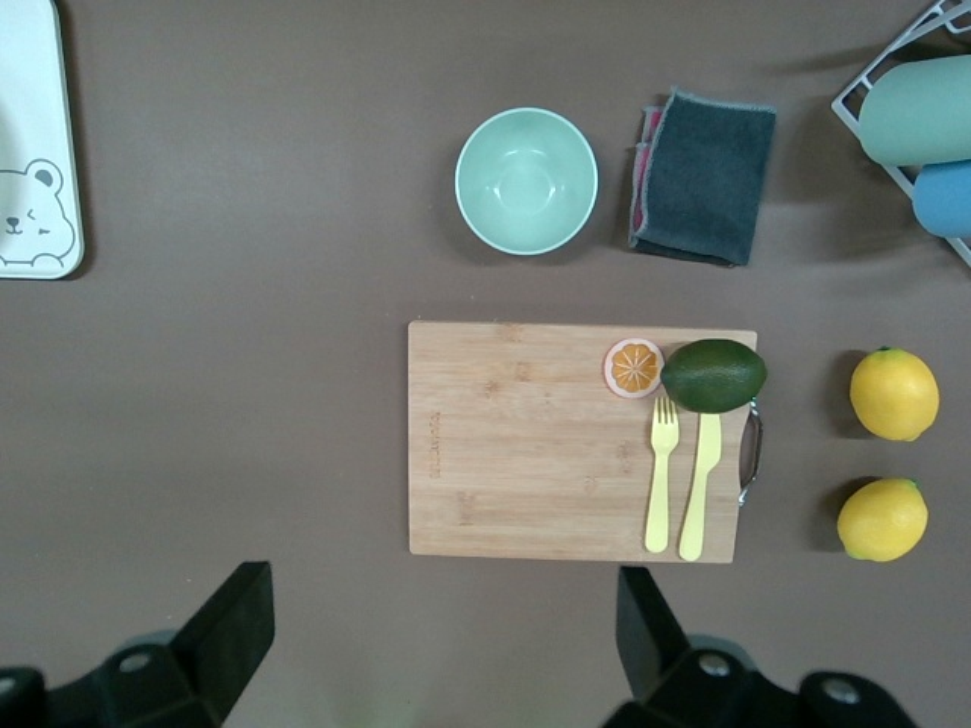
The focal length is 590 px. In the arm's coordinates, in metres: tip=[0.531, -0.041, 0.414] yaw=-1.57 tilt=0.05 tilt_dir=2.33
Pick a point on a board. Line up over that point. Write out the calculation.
Board: pixel (516, 442)
Spot straight below the gripper: (490, 364)
Error right in the picture ≈ 0.025 m
Error up in the picture ≈ -0.077 m
Picture right, in the arm's axes = (cos(yaw), sin(yaw)) = (cos(-1.57), sin(-1.57)) = (0.001, -1.000)
Picture up, in the arm's axes = (-sin(yaw), cos(yaw)) = (1.000, 0.001)
Move = error right × picture right + error up × picture up = 0.025 × (0.001, -1.000) + (-0.077) × (1.000, 0.001) = (-0.077, -0.025) m
Target = tip + move = (0.531, -0.041) + (-0.077, -0.025) = (0.454, -0.066) m
Length of the move = √((-0.077)² + (-0.025)²) = 0.081 m
Lined up to begin with (within 0.02 m)? 0.081 ≥ 0.02, so no
